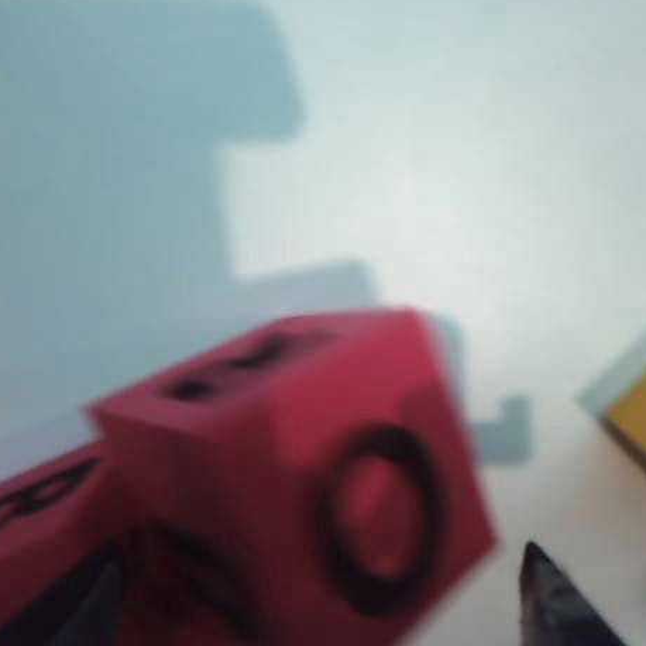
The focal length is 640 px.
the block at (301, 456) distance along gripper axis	8 mm
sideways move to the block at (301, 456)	Left: 3 mm
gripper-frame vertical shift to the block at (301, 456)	Up: 14 mm
